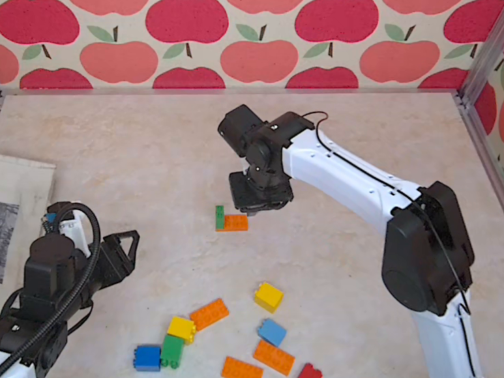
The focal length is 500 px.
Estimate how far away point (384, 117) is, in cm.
118.9
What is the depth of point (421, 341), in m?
0.630
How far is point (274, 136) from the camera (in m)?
0.690
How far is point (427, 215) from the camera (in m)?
0.600
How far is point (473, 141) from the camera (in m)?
1.157
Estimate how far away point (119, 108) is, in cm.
121.6
